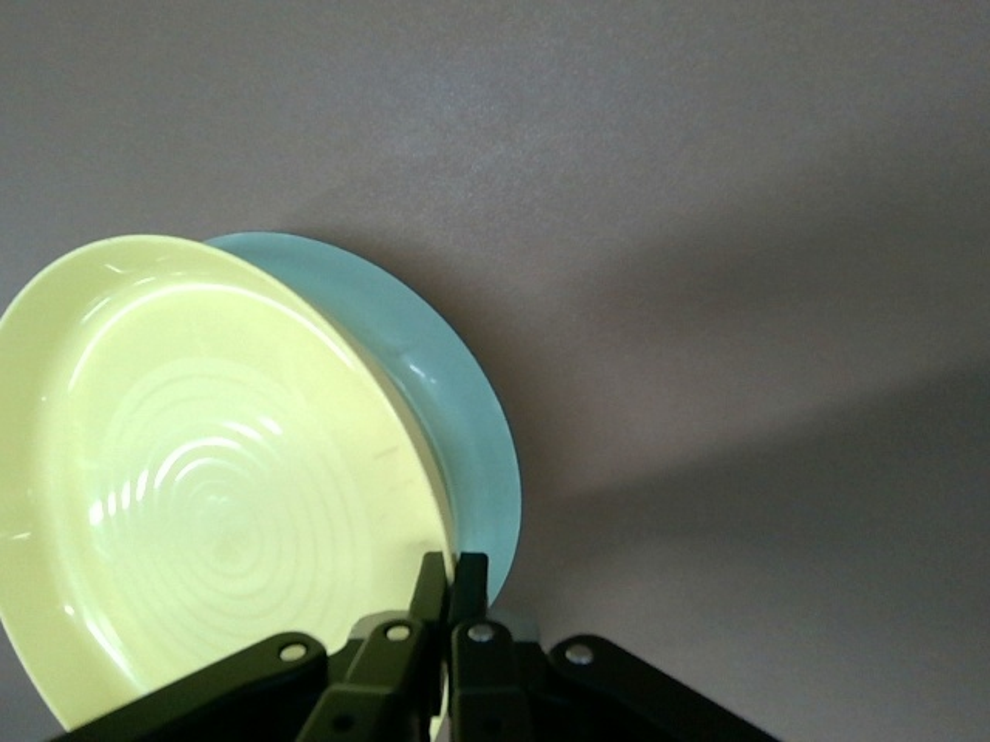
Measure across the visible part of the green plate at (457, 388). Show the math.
Actual span: about 12.4 cm
Edges: (290, 235), (520, 526)
Span in the image = sqrt((520 - 290)^2 + (526 - 235)^2) = 371 px
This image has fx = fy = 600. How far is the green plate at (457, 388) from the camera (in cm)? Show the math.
Depth = focal length * actual span / span in the image = 600 * 12.4 / 371 = 20.1 cm
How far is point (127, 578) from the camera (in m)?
0.199
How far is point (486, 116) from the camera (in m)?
0.173
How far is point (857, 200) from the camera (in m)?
0.154
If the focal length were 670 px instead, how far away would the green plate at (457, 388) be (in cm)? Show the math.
Depth = focal length * actual span / span in the image = 670 * 12.4 / 371 = 22.4 cm
